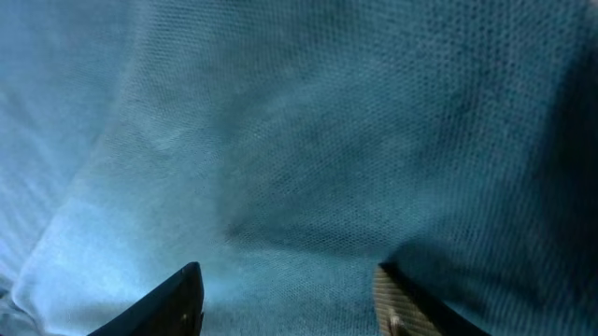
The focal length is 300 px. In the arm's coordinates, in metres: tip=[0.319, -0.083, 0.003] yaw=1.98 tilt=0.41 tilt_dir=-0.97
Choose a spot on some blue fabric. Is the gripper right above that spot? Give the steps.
Blue fabric: pixel (285, 140)
Spot straight below the gripper: (313, 244)
Error right in the picture ≈ -0.011 m
Error up in the picture ≈ 0.038 m
Picture right, in the arm's axes = (cos(yaw), sin(yaw)) = (cos(1.98), sin(1.98)) = (-0.398, 0.917)
Picture up, in the arm's axes = (-sin(yaw), cos(yaw)) = (-0.917, -0.398)
Move = error right × picture right + error up × picture up = -0.011 × (-0.398, 0.917) + 0.038 × (-0.917, -0.398) = (-0.030, -0.025) m
Goal = tip + move = (0.319, -0.083) + (-0.030, -0.025) = (0.289, -0.108) m
Distance to move = √((-0.030)² + (-0.025)²) = 0.039 m
Lined up (within 0.02 m)? 0.039 ≥ 0.02, so no
